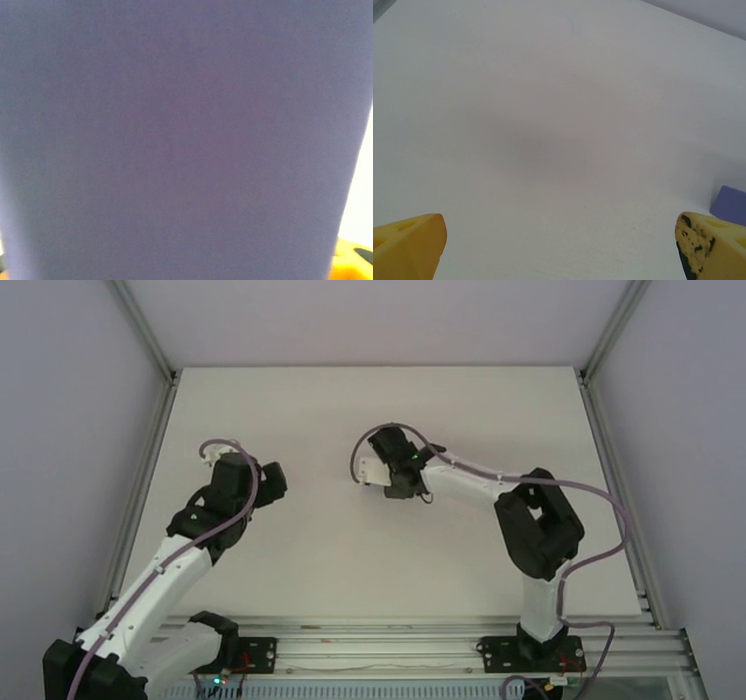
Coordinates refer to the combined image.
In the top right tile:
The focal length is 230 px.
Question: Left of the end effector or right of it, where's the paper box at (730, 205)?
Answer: right

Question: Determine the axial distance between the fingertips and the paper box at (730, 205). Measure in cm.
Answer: 15.3cm

